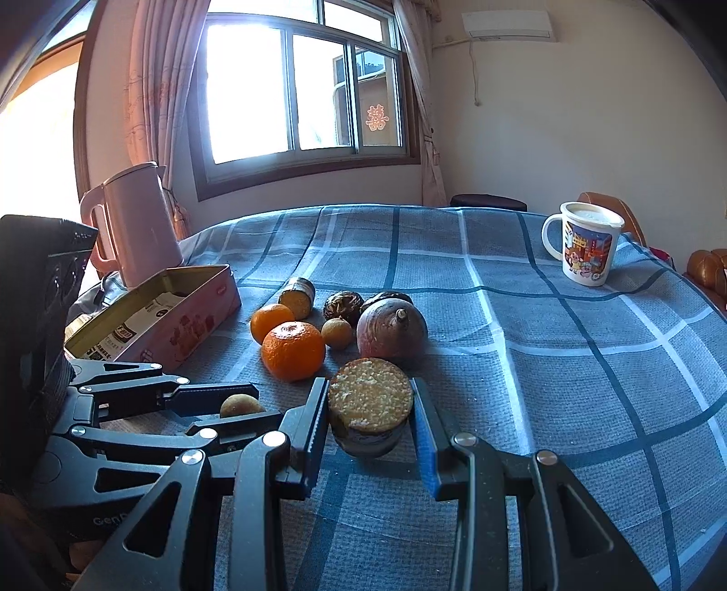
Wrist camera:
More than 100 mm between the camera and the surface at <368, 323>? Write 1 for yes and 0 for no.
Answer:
1
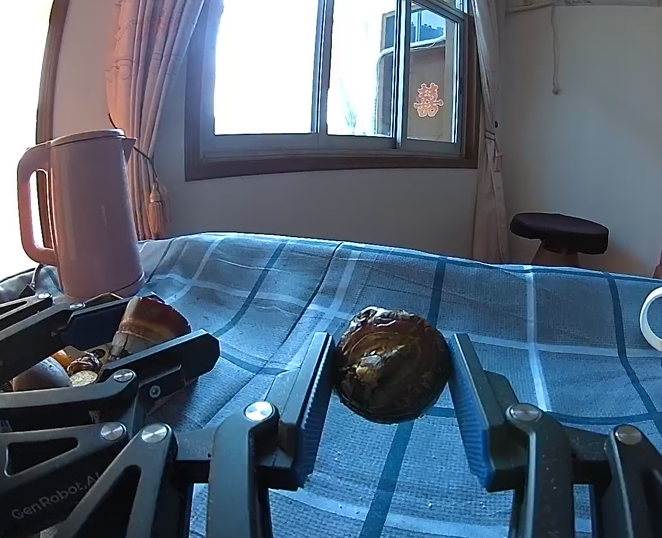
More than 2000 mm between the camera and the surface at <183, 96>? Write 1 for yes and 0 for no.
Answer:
0
